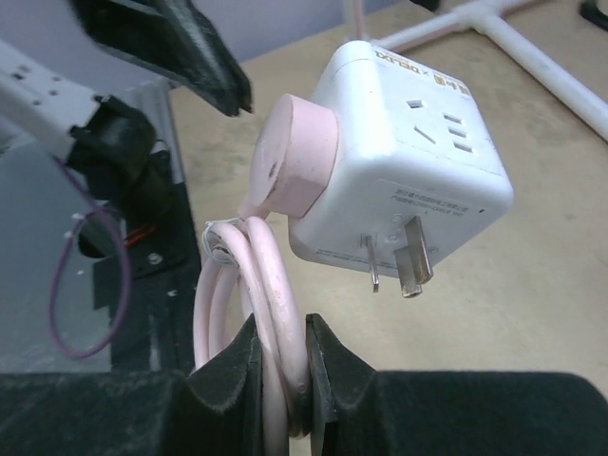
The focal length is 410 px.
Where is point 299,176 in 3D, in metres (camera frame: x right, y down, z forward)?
(-0.001, -0.014, 0.116)

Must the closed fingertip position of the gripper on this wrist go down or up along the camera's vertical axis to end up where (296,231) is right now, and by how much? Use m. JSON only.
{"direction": "up", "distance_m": 0.027}

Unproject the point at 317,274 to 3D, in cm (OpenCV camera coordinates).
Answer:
(1.4, 4.8, 43.2)

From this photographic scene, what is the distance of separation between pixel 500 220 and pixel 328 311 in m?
0.199

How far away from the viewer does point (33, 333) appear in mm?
450

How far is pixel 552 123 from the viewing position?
0.481 meters

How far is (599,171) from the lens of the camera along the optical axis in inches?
17.05

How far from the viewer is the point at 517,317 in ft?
1.205

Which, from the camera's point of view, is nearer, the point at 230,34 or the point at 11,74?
the point at 11,74

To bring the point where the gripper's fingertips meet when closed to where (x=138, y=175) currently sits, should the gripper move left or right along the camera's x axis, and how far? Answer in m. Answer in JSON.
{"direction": "left", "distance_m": 0.171}

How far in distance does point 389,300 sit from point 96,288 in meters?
0.329

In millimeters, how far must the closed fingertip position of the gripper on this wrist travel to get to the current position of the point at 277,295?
44

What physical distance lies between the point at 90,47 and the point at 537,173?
2.097 ft

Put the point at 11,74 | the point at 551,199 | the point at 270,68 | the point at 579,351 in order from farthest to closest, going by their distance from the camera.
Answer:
the point at 270,68, the point at 551,199, the point at 11,74, the point at 579,351

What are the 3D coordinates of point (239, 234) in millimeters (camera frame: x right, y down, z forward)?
(-19, 2, 124)

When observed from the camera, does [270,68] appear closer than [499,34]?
No

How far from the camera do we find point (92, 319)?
0.445 m

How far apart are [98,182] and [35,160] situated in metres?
0.298

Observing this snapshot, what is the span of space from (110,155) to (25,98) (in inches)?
3.37

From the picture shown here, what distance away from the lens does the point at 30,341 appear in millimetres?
445

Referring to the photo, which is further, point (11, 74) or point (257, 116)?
point (257, 116)

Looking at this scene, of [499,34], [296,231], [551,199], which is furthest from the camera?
[499,34]

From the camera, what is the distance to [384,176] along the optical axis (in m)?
0.111

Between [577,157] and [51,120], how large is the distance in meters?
0.534

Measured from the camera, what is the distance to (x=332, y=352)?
0.093 m

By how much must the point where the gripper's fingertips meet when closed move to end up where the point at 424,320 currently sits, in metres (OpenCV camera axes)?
(0.117, 0.058, 0.235)

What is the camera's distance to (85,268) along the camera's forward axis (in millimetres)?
487
